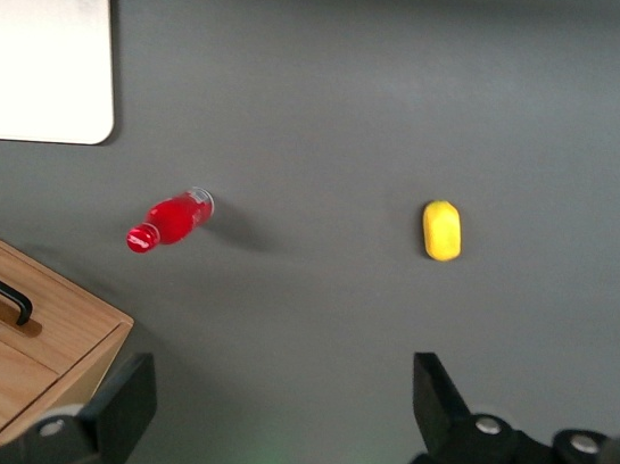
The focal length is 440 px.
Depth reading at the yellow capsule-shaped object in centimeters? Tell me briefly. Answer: It's 56.2 cm away.
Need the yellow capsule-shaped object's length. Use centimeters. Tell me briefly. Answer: About 8.0 cm, I think.
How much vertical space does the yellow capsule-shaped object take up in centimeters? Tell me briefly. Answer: Its top is 4.9 cm up.
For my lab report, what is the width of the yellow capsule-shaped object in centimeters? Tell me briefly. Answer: That'd be about 4.6 cm.
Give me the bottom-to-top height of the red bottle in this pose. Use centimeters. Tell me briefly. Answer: I'd say 18.6 cm.
